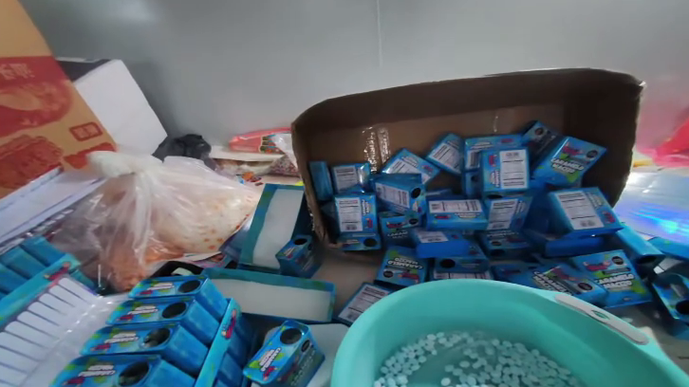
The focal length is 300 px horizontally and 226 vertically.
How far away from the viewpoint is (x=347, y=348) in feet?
0.939

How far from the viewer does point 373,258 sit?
0.545 metres

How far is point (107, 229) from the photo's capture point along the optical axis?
55.9 cm

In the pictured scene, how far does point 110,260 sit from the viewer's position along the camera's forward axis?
0.547 meters

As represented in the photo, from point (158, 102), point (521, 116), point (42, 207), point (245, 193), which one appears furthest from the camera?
point (158, 102)

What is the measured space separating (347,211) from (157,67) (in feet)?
3.443

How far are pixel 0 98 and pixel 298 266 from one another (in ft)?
2.027

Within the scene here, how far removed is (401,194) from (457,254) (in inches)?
6.35

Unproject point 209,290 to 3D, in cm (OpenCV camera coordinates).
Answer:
(-15.1, 14.3, 31.4)

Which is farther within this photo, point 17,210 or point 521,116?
point 521,116

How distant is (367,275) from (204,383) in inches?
12.85

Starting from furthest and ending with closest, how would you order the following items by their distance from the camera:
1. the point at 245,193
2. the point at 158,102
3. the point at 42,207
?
the point at 158,102
the point at 245,193
the point at 42,207

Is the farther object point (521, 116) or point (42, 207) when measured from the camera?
point (521, 116)

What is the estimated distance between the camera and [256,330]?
0.393 metres

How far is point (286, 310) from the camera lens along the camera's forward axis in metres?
0.469

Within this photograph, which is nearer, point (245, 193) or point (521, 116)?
point (521, 116)

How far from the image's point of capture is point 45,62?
0.616 m

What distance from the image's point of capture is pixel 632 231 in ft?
1.578

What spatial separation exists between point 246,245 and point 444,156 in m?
0.455

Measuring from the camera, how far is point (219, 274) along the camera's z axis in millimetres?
471

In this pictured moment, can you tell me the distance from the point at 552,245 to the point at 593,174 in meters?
0.182

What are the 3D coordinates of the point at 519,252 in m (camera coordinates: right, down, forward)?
(0.318, 0.144, 0.532)

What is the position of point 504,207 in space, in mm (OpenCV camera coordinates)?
(280, 34, 531)
